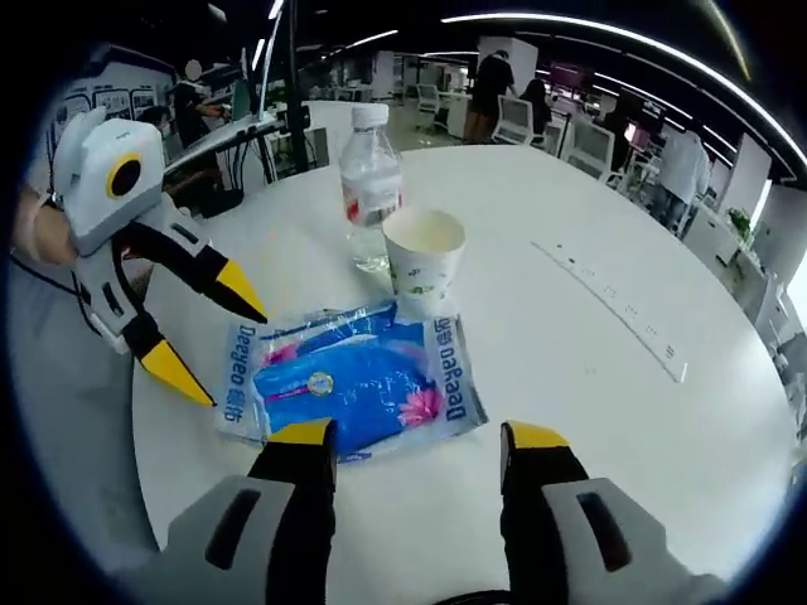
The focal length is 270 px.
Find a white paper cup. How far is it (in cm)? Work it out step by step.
Position in the image: (424, 238)
Endpoints: (390, 262), (458, 262)
Size in pixels = 458 − 390 = 68 px
Physical size ≈ 5.5 cm
Distance from the camera = focal length × physical size ÷ size in pixels = 270 × 5.5 ÷ 68 = 21.8 cm
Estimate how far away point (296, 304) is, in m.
0.259
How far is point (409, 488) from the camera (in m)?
0.154
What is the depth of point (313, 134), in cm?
149.4
